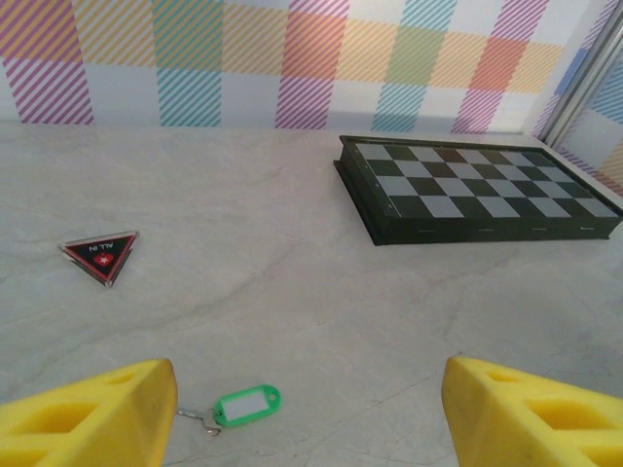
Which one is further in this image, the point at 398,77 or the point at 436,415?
the point at 398,77

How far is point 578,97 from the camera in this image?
2.439ft

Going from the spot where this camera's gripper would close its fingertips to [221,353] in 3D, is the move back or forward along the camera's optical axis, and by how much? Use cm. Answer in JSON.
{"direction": "forward", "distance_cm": 20.4}

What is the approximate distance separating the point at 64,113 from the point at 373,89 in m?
0.46

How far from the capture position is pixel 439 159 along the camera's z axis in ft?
1.74

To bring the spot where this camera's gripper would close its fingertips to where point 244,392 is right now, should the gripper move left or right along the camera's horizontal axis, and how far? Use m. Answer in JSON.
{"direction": "left", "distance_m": 0.045}

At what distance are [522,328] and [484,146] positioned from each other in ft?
1.06

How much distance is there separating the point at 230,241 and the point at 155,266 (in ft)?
0.25

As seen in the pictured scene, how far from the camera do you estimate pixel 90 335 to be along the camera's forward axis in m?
0.29

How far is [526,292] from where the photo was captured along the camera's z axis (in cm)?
41.2

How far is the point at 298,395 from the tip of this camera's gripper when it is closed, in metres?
0.21

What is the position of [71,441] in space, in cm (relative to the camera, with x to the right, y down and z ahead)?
(-3.7, 3.2, 5.9)

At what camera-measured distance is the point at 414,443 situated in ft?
0.88

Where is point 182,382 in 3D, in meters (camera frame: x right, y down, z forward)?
(-0.089, 0.107, 0.274)

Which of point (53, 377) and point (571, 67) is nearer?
point (53, 377)

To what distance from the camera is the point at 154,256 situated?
0.36 meters

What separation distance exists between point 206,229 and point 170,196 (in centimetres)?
7.0

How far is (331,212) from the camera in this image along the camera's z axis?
0.46 metres

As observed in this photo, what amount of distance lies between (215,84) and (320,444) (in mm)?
484

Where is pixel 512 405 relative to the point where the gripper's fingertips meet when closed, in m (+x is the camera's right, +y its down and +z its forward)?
(0.036, -0.005, -0.026)

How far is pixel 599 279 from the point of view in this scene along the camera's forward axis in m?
0.45

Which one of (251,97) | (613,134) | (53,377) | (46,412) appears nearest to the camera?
(46,412)

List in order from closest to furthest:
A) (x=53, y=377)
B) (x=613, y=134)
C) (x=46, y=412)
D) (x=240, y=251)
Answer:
(x=46, y=412), (x=53, y=377), (x=240, y=251), (x=613, y=134)

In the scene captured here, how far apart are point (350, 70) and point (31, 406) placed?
24.18 inches

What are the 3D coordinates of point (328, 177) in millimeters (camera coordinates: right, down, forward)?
(31, -78, 519)

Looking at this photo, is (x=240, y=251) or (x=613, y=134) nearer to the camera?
(x=240, y=251)

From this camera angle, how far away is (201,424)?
25.5cm
